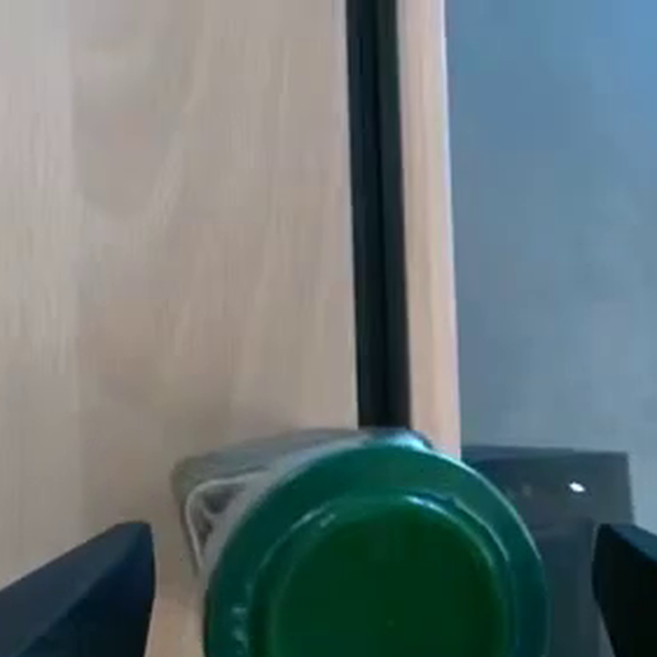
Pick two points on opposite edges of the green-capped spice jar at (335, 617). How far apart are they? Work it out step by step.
Real span ≈ 4.4 cm
Edge pixels: (204, 641), (543, 580)
Apparent span = √((543 - 204)² + (641 - 580)²) = 344 px
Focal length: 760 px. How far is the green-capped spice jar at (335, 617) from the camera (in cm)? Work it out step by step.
Distance from the camera = focal length · real span / apparent span = 760 · 4.4 / 344 = 9.7 cm
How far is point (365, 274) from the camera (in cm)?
21.2
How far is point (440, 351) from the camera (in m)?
0.236
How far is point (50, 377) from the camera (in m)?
0.185
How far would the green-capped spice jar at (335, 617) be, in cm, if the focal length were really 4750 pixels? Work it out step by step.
Distance from the camera = focal length · real span / apparent span = 4750 · 4.4 / 344 = 60.8 cm
